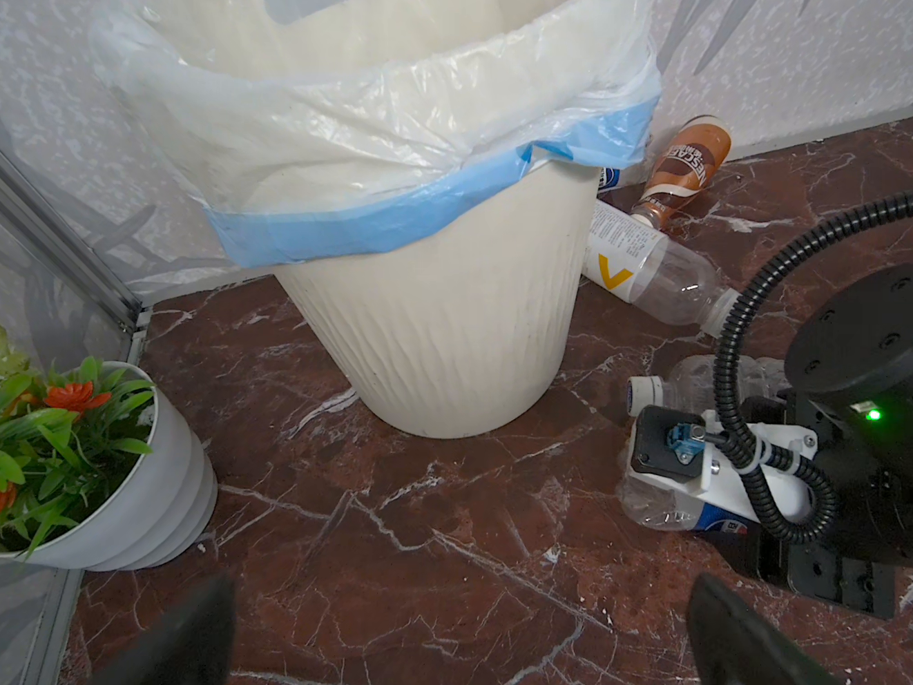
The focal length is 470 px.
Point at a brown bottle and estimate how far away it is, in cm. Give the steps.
Pixel: (694, 155)
Endpoints: (660, 157), (704, 187)
Size in the image = sqrt((704 - 660)**2 + (187 - 157)**2) = 53 px
Real size ~ 5.5 cm
Distance from the camera = focal length * real size / size in the image = 470 * 5.5 / 53 = 48.8 cm
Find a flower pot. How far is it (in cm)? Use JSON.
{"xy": [151, 518], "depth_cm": 31.8}
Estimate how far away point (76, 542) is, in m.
0.282
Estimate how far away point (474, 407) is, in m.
0.361
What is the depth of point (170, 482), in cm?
32.4
